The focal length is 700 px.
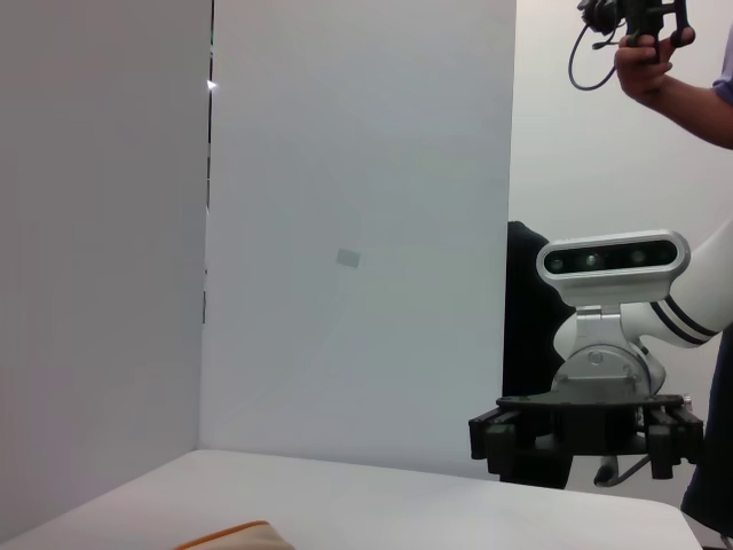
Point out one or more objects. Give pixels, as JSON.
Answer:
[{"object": "bag", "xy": [235, 536]}]

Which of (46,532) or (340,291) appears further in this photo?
(340,291)

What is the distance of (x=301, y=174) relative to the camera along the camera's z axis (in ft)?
3.062

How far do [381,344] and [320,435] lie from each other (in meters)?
0.149

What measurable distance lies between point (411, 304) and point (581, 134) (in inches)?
43.88

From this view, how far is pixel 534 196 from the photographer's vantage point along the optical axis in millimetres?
1836

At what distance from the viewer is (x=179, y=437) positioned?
92.2cm

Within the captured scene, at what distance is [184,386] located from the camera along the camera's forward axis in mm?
930

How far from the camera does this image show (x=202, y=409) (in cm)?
97.0

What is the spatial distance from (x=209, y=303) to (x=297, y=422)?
0.204 m

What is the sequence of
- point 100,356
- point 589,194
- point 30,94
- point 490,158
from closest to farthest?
point 30,94
point 100,356
point 490,158
point 589,194

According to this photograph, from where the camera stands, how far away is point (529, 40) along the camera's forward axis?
184.8cm

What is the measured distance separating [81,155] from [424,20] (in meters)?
0.451

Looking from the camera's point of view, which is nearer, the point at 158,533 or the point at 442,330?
the point at 158,533

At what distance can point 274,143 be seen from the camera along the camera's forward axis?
94.2 centimetres

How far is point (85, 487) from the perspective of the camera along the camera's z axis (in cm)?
73.5

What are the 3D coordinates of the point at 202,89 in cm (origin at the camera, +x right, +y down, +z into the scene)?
(-20.8, -25.0, 93.2)

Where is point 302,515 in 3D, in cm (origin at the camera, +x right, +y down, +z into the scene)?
(-5.7, 24.3, 71.8)
